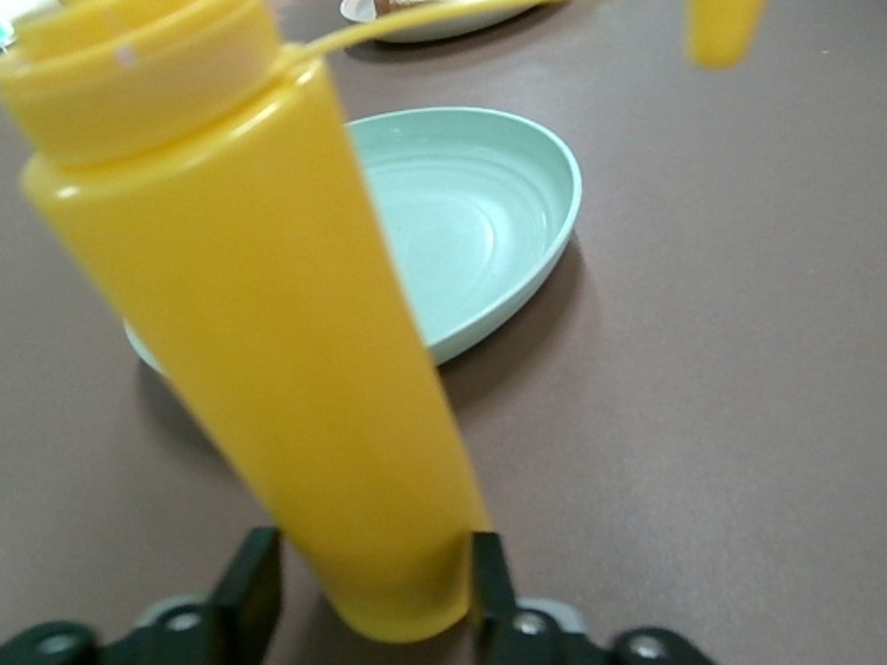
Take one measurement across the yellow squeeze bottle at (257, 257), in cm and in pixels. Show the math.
Physical size ≈ 4.4 cm
Opposite edges: (145, 342), (362, 179)
Size in the image = √((362 − 145)² + (342 − 179)²) = 271 px
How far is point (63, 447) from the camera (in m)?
0.257
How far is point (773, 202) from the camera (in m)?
0.260
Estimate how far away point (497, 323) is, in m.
0.221
